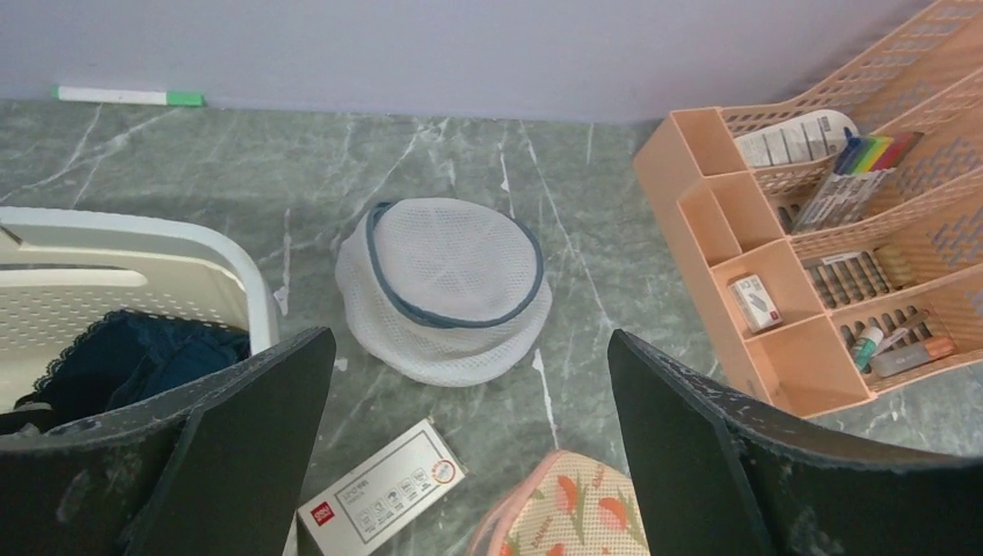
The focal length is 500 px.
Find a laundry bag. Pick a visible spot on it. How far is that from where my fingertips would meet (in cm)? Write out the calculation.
Where the fingertips would meet: at (469, 340), depth: about 14.9 cm
Laundry bag: at (438, 271), depth: about 44.2 cm
Forward = object depth - fingertip depth = 44.2 - 14.9 = 29.3 cm
Right of the fingertips: about -3.9 cm
Down from the fingertips: about -2.6 cm
Straight-line distance = sqrt(forward^2 + right^2 + down^2) = sqrt(29.3^2 + (-3.9)^2 + (-2.6)^2) = 29.7 cm
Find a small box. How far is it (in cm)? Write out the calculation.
Pixel: (370, 504)
Opposite edges: (359, 464), (404, 526)
Size in pixels = sqrt((404 - 359)^2 + (526 - 464)^2) = 77 px
Actual size: about 5.5 cm
Depth = focal length * actual size / size in pixels = 500 * 5.5 / 77 = 35.7 cm
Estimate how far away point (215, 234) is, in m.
0.245
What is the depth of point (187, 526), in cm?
7.8
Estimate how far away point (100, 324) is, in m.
0.317
